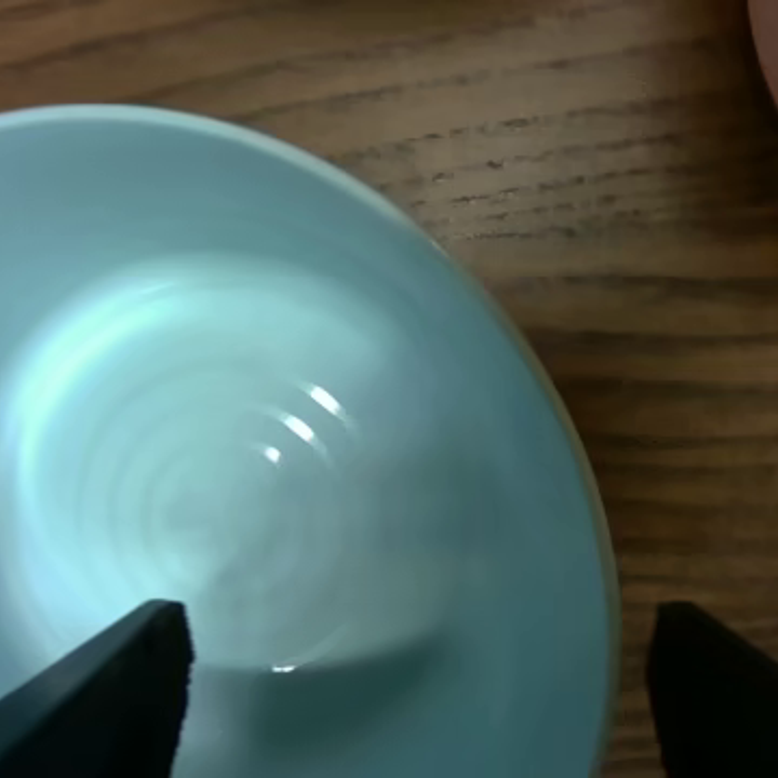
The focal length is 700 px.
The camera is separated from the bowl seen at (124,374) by 12.3 centimetres.
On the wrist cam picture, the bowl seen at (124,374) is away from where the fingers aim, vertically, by 2.2 centimetres up.
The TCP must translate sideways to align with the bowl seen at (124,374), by 5.0 centimetres to the left.
